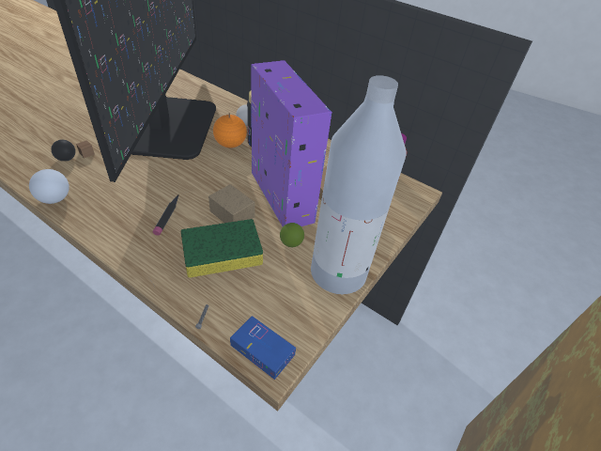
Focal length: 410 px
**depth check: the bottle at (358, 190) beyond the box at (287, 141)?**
no

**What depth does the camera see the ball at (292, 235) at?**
Around 64.2 centimetres.

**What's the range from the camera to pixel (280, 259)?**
Around 64.9 centimetres.

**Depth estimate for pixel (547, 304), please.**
Approximately 153.6 centimetres.

